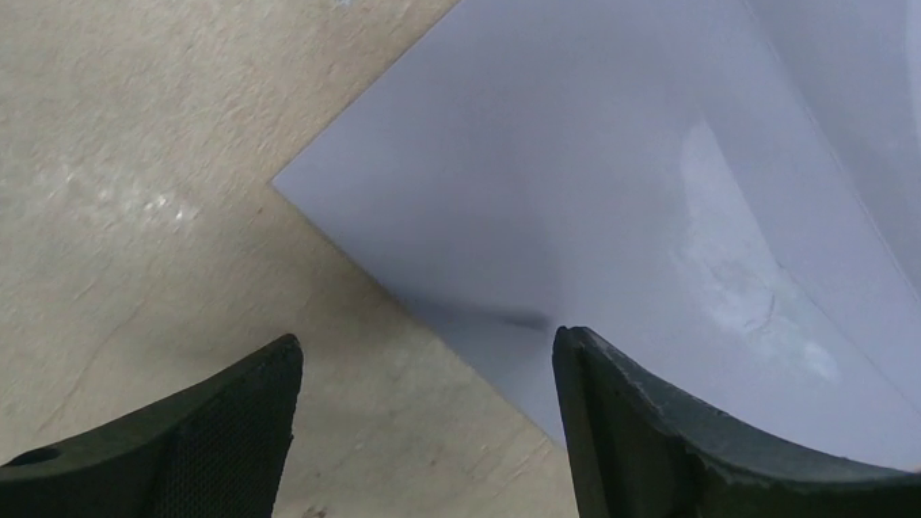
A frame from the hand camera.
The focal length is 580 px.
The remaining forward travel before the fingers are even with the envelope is 38 millimeters.
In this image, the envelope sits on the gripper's right.
